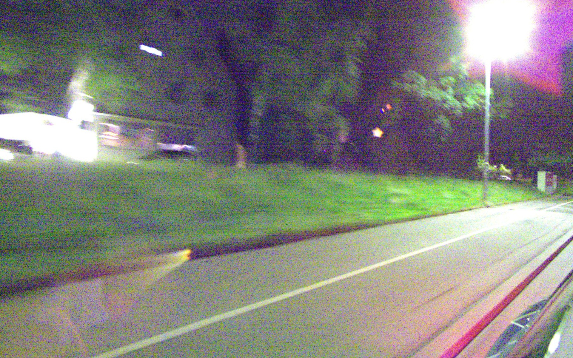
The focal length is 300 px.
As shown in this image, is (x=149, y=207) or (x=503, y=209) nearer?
(x=149, y=207)

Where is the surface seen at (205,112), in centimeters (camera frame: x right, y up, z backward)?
(-560, 439, -2158)

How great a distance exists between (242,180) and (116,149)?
42.3 ft

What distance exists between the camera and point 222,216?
6141 mm

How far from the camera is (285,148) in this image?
2143 cm

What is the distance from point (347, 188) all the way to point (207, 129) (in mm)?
14089

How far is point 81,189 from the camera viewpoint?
19.9ft

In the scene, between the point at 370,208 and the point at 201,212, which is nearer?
the point at 201,212

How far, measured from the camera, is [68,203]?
5.44 m

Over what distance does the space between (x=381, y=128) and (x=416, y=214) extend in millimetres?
9544

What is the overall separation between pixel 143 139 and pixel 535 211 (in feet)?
69.0

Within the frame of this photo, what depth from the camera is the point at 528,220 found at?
31.5ft

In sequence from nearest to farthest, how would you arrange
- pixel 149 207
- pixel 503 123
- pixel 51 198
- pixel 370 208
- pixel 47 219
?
pixel 47 219, pixel 51 198, pixel 149 207, pixel 370 208, pixel 503 123

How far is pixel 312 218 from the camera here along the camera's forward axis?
7055 millimetres

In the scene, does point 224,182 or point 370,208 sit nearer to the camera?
point 224,182

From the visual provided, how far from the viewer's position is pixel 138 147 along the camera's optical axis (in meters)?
18.9

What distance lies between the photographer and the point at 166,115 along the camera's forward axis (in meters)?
19.8

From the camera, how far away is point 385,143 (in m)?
18.0

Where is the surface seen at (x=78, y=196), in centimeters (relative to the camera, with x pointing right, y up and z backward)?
(-399, -39, -579)

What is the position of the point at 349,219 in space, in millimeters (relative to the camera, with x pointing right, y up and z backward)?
(1632, -1041, -7238)

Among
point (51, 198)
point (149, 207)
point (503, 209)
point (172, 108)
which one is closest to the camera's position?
point (51, 198)

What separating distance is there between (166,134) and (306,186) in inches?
561

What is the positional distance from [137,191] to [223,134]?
16.7 metres
